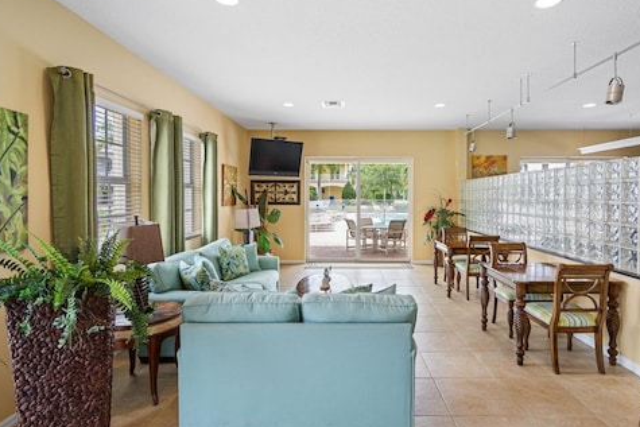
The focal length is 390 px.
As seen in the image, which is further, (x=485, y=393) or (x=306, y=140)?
(x=306, y=140)

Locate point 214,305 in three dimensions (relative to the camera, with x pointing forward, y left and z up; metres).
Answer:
(2.25, 0.58, -0.51)

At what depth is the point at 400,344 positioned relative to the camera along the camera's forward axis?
215 cm

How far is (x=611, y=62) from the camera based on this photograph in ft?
11.9

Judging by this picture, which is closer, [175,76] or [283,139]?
[175,76]

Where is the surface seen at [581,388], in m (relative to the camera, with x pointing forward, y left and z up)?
(2.81, -1.98, -1.32)

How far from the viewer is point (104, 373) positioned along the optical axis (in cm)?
207

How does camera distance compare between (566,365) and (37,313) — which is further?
(566,365)

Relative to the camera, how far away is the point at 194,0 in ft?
8.79

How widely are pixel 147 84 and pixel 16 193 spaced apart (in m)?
1.98

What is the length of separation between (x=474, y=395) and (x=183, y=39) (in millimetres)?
3689

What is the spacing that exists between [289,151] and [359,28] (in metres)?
4.20

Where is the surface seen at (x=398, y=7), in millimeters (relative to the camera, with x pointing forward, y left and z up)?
(2649, -559, 1458)

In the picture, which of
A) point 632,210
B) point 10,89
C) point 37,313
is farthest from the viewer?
point 632,210

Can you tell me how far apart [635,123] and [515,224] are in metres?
3.80

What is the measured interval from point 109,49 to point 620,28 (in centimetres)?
425

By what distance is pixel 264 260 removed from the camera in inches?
214

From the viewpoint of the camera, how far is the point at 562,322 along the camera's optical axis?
2.99m

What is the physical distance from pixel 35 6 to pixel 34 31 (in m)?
0.17

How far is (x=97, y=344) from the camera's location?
2.02 m

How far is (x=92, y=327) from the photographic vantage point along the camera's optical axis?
194 cm

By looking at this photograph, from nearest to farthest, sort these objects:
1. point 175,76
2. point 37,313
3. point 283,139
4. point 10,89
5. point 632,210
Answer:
point 37,313
point 10,89
point 632,210
point 175,76
point 283,139

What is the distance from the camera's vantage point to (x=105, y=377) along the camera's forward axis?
2.08 metres
